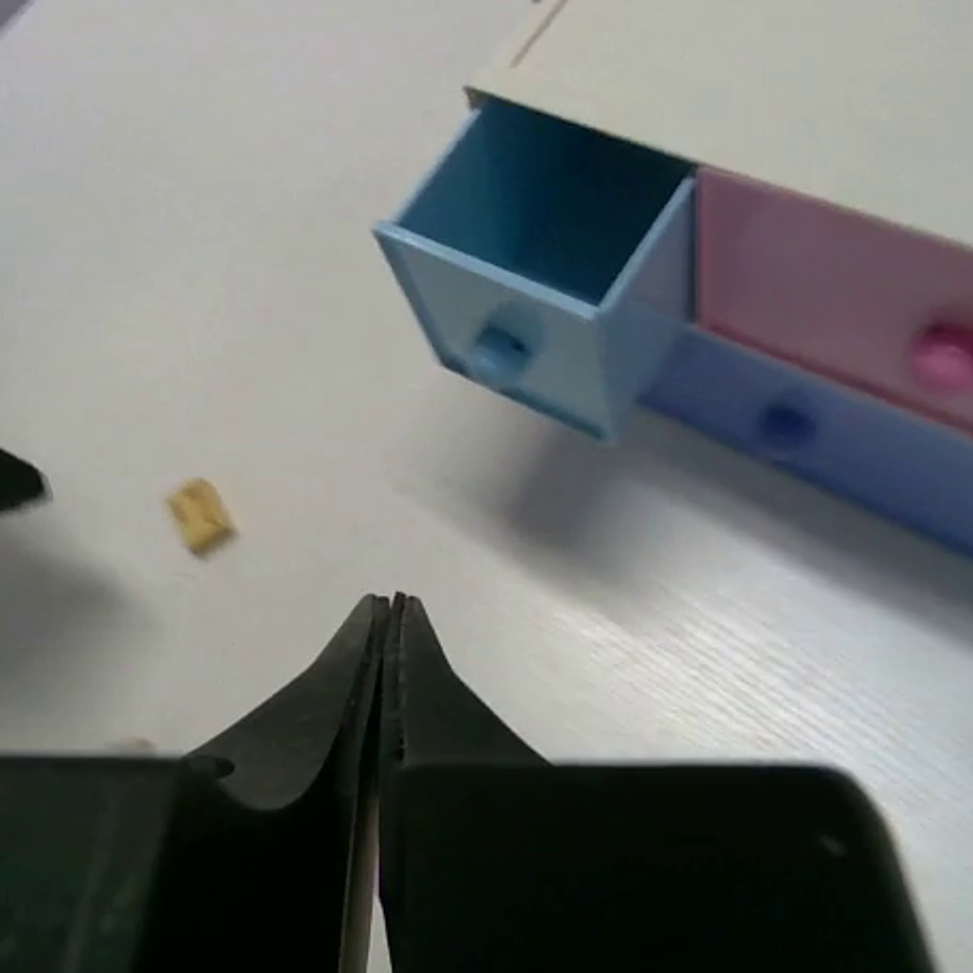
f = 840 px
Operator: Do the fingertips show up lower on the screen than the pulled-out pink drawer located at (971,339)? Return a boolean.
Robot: True
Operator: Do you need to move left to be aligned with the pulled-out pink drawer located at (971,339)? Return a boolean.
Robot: False
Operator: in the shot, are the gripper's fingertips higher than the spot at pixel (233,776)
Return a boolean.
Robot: True
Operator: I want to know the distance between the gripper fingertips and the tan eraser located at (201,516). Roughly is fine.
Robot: Roughly 0.27 m
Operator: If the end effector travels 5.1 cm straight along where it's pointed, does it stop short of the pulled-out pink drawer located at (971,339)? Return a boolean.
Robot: True
